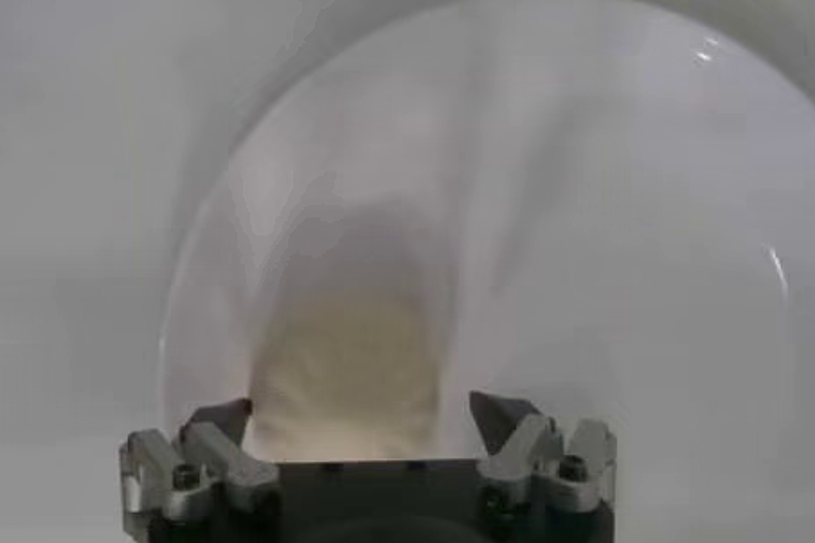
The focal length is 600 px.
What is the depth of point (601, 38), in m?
0.245
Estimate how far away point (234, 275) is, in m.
0.248
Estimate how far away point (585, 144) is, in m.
0.259
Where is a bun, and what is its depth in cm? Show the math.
Pixel: (348, 373)
Edge pixels: (254, 378), (439, 378)
Size in pixels = 439 - 254 = 185 px
Actual size ≈ 8.2 cm
Distance = focal length · actual size / size in pixels = 600 · 8.2 / 185 = 26.6 cm
